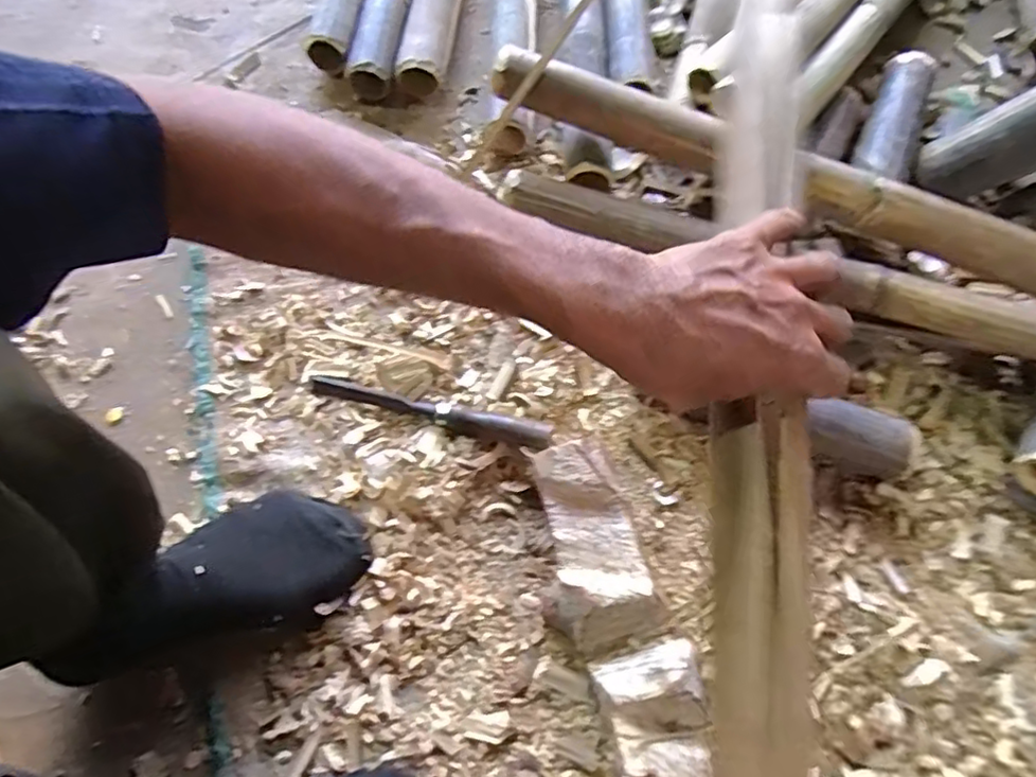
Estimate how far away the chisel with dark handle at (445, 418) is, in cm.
62.4
